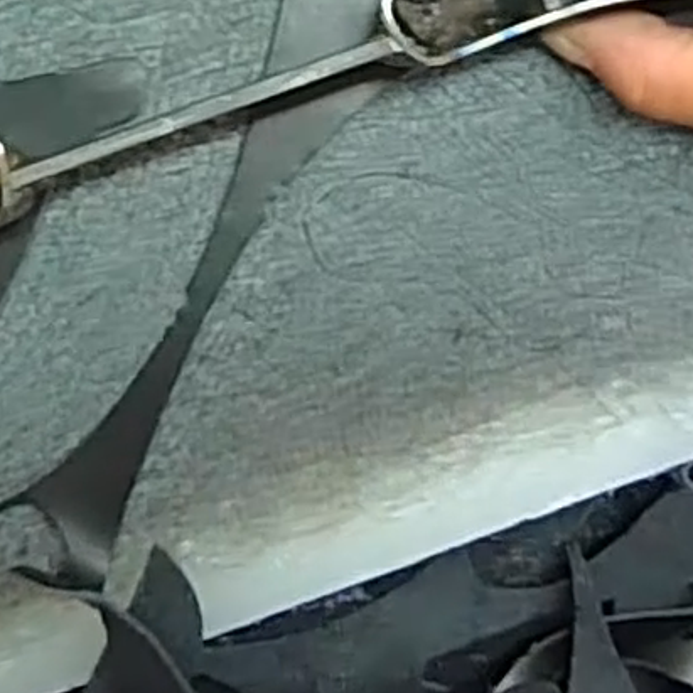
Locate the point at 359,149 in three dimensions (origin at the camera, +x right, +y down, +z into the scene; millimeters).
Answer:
(3, -49, 280)

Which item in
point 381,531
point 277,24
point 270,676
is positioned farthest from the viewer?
point 270,676

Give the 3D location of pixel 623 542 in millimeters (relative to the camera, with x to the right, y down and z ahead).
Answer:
(80, 56, 329)

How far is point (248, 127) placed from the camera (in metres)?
0.278

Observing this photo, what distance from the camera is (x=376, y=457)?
29.7 centimetres

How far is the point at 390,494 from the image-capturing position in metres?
0.300

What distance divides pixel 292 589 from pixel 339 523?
22 millimetres

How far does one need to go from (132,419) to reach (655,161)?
5.82 inches

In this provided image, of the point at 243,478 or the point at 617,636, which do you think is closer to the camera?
the point at 243,478

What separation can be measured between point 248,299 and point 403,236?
0.138 ft

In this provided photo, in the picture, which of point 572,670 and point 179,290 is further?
point 572,670

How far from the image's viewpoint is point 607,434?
0.978 ft

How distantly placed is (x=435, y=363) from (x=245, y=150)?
0.238ft

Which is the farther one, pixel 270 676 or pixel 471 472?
pixel 270 676

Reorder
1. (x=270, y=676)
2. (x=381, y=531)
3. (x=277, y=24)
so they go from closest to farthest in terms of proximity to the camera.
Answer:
(x=277, y=24) → (x=381, y=531) → (x=270, y=676)

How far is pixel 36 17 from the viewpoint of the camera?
27.0 centimetres

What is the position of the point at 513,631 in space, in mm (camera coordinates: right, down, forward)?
(50, 83, 342)

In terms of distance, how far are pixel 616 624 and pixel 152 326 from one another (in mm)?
156

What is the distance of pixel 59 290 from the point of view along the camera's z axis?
0.931ft

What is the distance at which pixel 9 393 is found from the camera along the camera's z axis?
289mm

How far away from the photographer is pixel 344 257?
28.6 centimetres

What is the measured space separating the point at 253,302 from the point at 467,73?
3.10 inches

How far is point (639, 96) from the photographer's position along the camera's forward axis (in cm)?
25.9
